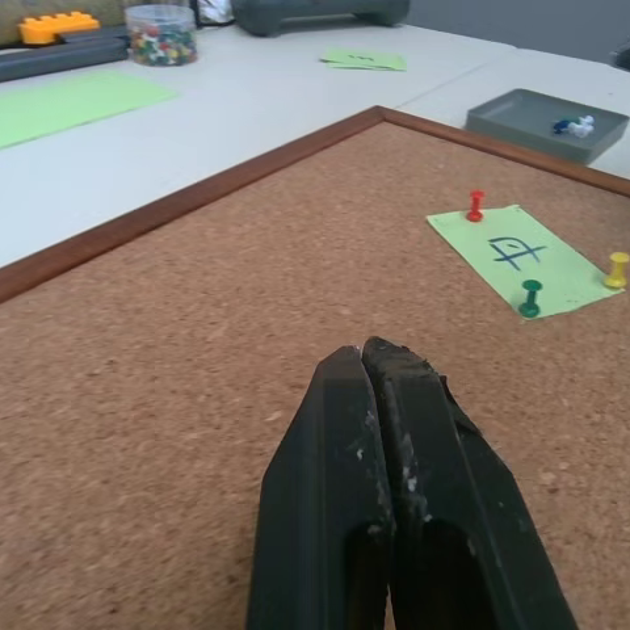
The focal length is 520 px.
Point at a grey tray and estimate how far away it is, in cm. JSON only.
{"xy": [523, 117], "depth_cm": 38.6}
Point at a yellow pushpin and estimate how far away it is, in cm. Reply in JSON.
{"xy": [616, 281], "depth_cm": 20.3}
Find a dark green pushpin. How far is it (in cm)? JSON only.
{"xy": [528, 309], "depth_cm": 18.8}
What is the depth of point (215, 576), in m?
0.115
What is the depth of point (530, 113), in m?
0.395
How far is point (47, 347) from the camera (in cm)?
16.7
